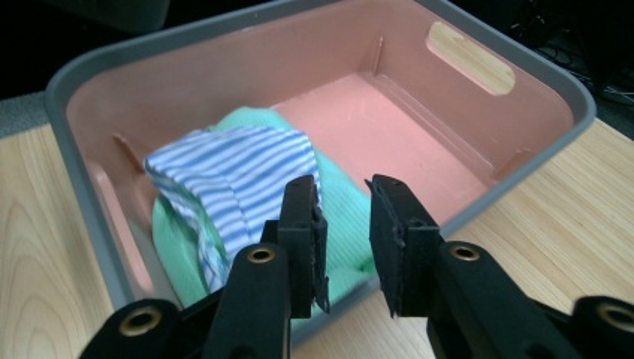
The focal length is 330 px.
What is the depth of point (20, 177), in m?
0.238
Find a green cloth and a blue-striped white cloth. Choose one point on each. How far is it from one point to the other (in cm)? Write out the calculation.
Green cloth: pixel (344, 198), depth ≈ 20.6 cm
Blue-striped white cloth: pixel (220, 172), depth ≈ 21.7 cm
Gap in the image plane ≈ 8.3 cm
Depth gap = 21.7 - 20.6 = 1.1 cm
Straight-line distance = √(gap in the image plane² + depth gap²) = √(8.3² + 1.1²) = 8.4 cm
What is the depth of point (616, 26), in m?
1.231
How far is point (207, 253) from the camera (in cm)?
18.9
